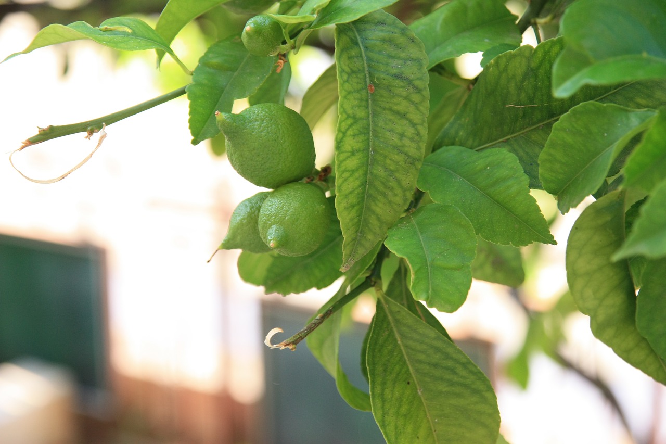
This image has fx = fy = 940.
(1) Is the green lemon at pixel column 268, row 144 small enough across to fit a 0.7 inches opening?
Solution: No
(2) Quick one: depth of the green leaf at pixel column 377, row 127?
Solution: About 16 inches
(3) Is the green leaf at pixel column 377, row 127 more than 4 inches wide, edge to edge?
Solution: No
